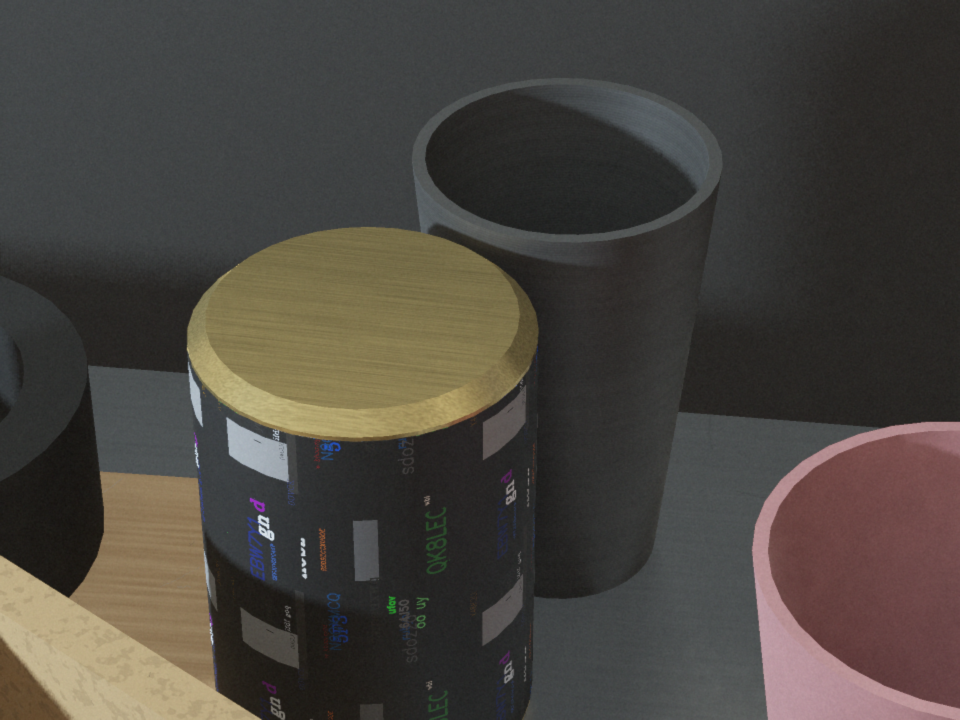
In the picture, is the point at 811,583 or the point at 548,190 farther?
the point at 548,190

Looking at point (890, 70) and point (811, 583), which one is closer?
point (811, 583)

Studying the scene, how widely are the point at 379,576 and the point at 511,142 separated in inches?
5.13

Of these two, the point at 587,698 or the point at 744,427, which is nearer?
the point at 587,698

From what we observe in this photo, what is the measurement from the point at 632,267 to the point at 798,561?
80mm

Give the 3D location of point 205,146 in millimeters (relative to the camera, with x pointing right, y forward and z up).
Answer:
(-103, 949, 80)

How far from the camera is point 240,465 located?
0.517m

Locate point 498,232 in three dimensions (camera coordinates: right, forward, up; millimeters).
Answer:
(4, 548, 28)

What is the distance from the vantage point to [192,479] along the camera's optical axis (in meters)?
0.658

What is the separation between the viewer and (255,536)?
1.726ft

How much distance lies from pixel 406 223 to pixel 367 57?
0.237 ft

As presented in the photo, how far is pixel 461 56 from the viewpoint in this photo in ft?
2.992

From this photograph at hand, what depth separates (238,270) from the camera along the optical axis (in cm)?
54.1

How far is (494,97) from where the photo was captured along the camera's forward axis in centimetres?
59.7

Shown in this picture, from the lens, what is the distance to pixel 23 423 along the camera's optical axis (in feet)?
1.965

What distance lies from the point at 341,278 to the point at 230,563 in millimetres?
65

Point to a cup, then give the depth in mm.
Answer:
(586, 290), 555 mm

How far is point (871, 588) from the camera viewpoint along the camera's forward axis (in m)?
0.533
